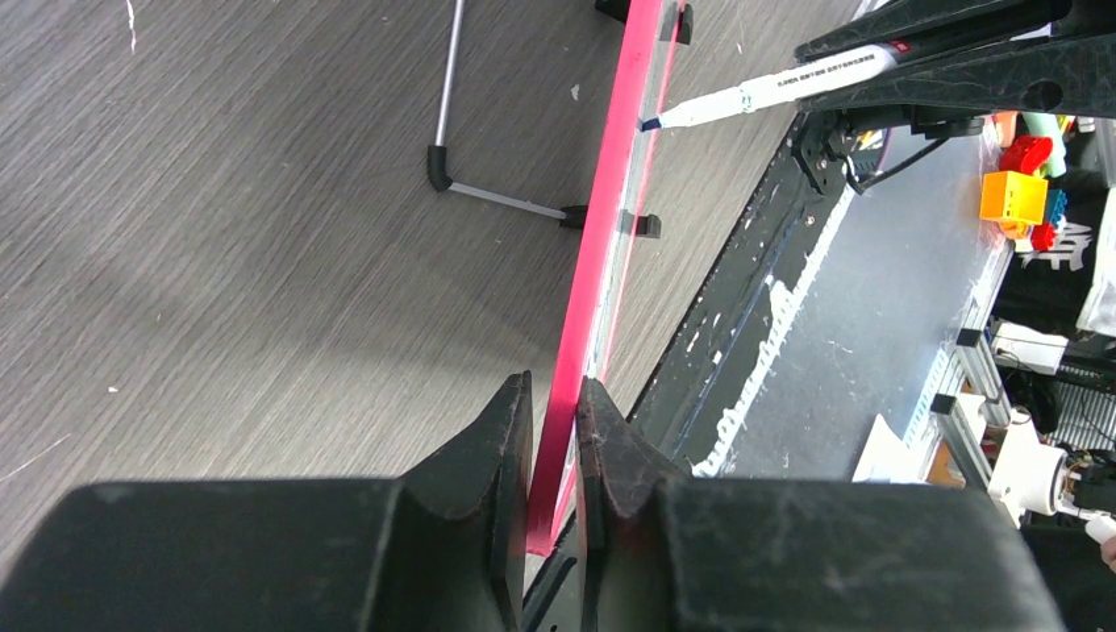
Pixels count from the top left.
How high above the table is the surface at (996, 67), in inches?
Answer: 10.0
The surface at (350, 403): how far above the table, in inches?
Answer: 0.0
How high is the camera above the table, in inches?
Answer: 12.3
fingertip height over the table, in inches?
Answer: 7.6
